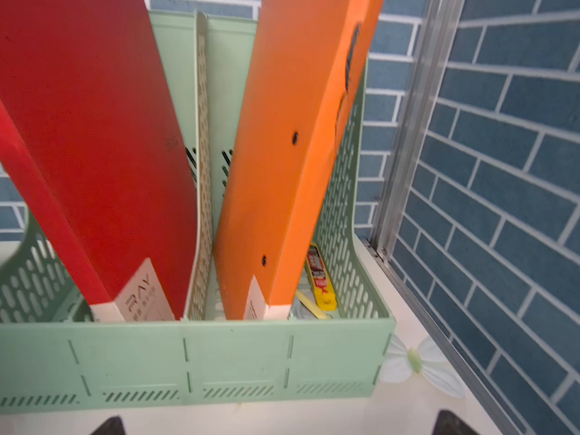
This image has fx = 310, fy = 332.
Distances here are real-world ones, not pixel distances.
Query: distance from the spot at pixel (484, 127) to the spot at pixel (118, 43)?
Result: Roughly 38.8cm
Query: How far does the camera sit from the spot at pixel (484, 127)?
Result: Roughly 38.2cm
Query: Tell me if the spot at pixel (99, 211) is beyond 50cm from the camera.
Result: No
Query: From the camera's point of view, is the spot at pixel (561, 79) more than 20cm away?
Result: Yes
